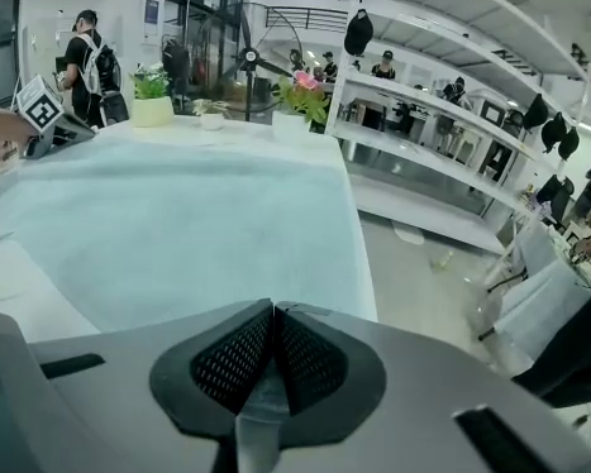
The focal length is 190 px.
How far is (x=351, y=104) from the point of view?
179.6 cm

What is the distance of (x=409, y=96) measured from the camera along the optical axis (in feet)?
2.95

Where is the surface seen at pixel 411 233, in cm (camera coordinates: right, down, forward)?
(99.9, -0.6, 153.8)

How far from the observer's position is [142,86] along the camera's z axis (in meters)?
0.32

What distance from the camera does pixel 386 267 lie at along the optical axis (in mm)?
1221

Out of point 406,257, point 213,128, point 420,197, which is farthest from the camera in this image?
point 420,197

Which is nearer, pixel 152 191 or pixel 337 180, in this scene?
pixel 152 191

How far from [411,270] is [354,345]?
141.7 centimetres

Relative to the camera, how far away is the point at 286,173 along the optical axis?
0.897 ft

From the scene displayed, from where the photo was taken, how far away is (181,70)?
2.36 m

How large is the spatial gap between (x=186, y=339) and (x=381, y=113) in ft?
9.29

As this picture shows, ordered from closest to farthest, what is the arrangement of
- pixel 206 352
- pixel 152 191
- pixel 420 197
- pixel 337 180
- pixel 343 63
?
pixel 206 352 → pixel 152 191 → pixel 337 180 → pixel 343 63 → pixel 420 197

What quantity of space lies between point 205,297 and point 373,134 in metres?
1.56

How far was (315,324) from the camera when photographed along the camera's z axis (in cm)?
8.6

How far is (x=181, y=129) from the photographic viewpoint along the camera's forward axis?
1.269 ft

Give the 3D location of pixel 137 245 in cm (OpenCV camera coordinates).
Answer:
(-13.0, 1.2, 12.9)

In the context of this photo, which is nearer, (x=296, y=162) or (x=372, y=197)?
(x=296, y=162)

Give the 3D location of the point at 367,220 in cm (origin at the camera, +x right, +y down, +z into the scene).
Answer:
(59.8, -12.1, 154.9)

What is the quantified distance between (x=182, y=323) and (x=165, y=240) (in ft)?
0.31

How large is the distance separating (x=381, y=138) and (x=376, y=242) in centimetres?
76.7

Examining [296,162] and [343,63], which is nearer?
[296,162]

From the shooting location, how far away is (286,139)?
37.6cm

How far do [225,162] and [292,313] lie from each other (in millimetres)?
255
